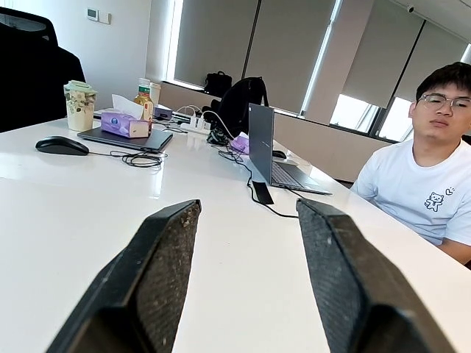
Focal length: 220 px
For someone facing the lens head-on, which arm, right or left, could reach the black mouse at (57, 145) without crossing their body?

right

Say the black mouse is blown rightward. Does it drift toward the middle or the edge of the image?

the middle

